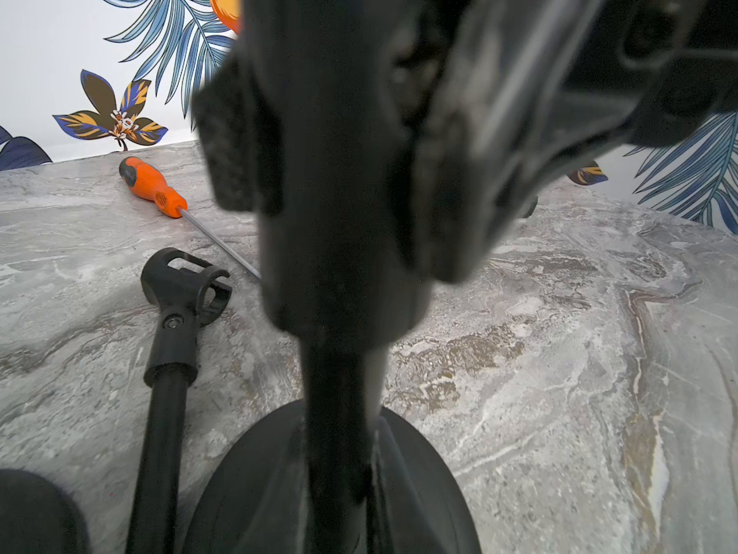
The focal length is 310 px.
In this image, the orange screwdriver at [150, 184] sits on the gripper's left.
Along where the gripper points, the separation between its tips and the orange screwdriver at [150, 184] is 25 centimeters.
